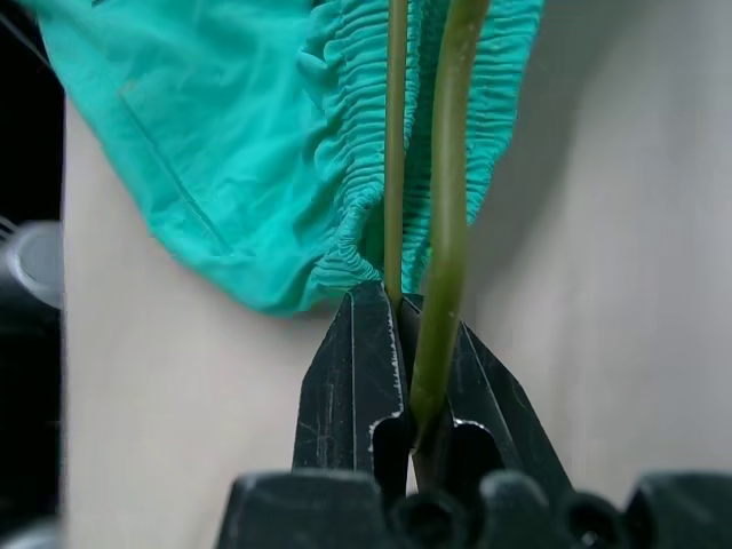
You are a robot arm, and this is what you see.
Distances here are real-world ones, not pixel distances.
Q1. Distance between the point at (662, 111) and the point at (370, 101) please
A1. approx. 10.6 centimeters

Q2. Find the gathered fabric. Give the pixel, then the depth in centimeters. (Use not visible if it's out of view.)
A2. (230, 150), 16.9 centimeters

